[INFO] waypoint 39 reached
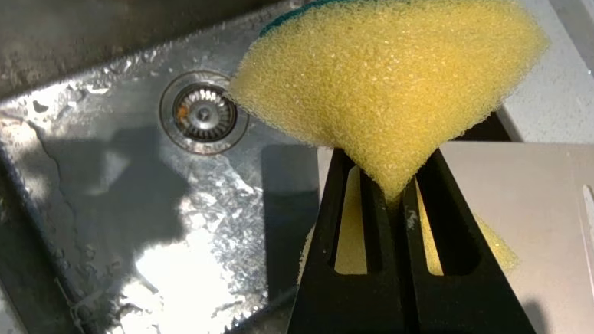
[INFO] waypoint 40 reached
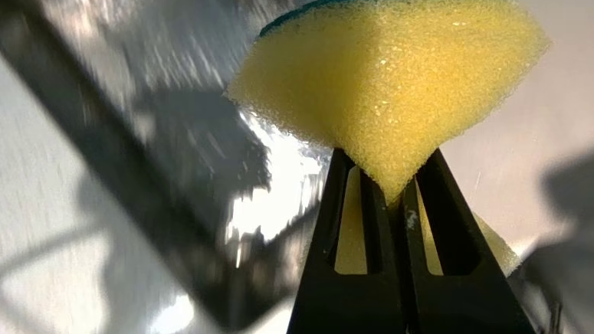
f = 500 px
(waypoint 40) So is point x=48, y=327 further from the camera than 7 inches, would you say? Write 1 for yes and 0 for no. 1
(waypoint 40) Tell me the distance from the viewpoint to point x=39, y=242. Approx. 15.1 inches
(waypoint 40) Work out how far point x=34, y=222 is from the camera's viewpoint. Approx. 15.1 inches
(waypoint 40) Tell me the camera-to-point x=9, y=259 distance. Approx. 15.0 inches
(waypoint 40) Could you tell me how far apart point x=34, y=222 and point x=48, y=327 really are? Approx. 3.0 inches
